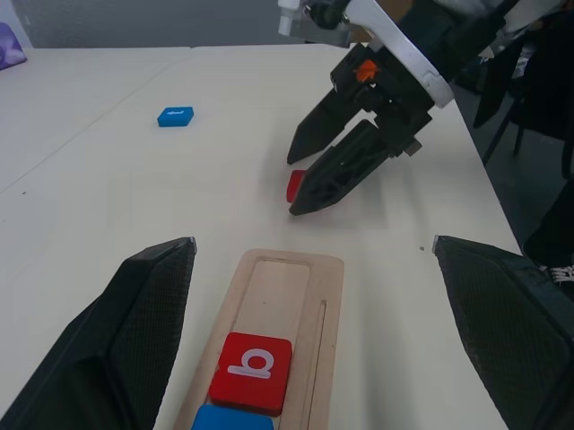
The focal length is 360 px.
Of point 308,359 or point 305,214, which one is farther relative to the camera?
point 305,214

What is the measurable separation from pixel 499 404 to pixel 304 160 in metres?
0.239

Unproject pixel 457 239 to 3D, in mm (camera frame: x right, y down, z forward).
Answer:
(46, 5, 94)

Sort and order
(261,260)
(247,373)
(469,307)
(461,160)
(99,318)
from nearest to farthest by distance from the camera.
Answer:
(99,318), (469,307), (247,373), (261,260), (461,160)

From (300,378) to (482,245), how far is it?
0.102 meters

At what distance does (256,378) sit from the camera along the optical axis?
0.147 meters

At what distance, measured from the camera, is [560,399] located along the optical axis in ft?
0.186

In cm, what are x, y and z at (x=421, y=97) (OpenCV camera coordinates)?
(7.3, -6.9, 19.2)

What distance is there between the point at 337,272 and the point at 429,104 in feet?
0.356

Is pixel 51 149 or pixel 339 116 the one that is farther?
pixel 51 149

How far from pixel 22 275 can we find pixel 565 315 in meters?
0.272

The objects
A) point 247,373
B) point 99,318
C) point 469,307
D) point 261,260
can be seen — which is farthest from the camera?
point 261,260

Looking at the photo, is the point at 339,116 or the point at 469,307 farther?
the point at 339,116

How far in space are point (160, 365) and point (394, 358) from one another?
0.125 m

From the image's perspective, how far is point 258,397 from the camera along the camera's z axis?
0.140m

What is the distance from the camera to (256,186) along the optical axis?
27.7 cm

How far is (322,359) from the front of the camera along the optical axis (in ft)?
0.528

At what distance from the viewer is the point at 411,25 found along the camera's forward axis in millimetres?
183

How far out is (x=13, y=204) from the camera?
28.2 centimetres

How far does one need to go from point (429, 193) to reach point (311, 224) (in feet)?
0.313

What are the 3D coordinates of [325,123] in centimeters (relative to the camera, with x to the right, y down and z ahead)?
(2.7, -7.4, 26.4)

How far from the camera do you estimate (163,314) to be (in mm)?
77

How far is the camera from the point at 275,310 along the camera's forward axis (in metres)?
0.184
